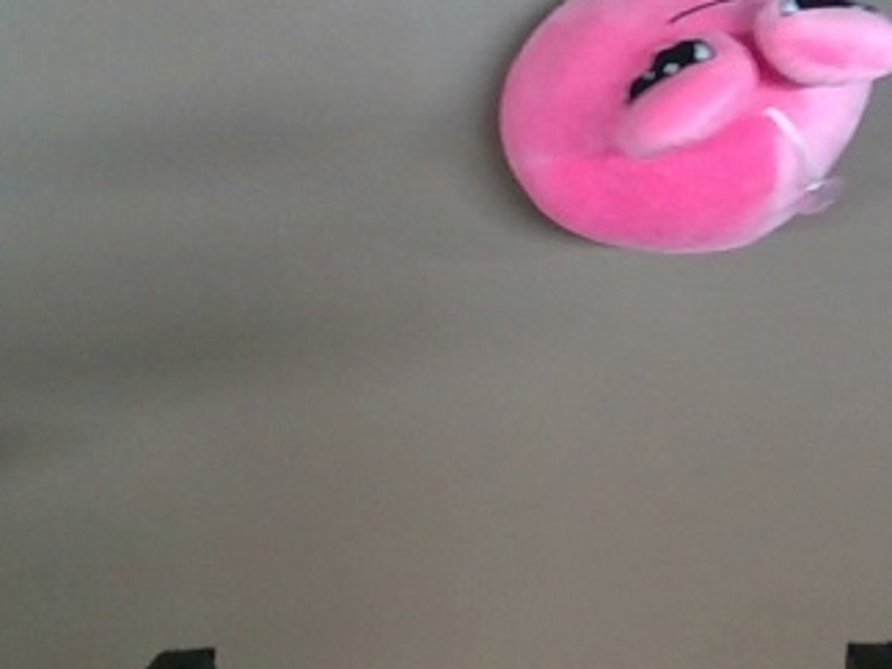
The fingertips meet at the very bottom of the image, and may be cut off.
wrist-cam vertical offset from the gripper axis to the pink toy near <686, 103>: up 97 millimetres
gripper advance to level with the pink toy near <686, 103>: 282 millimetres
the pink toy near <686, 103> offset left or right of the jaws: right 47 millimetres
